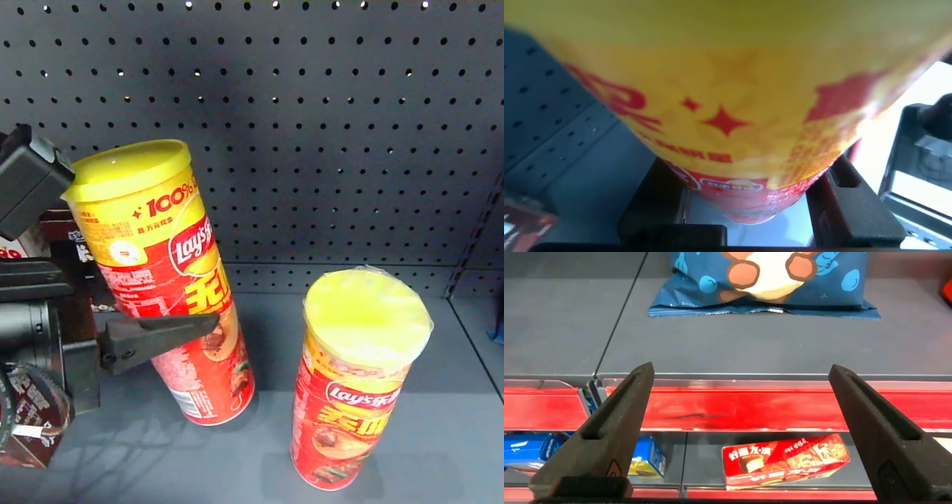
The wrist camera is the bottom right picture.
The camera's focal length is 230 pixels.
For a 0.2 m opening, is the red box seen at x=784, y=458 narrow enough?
Yes

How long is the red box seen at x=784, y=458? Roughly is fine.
0.24 m

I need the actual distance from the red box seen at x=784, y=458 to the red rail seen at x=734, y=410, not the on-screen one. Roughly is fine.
0.30 m

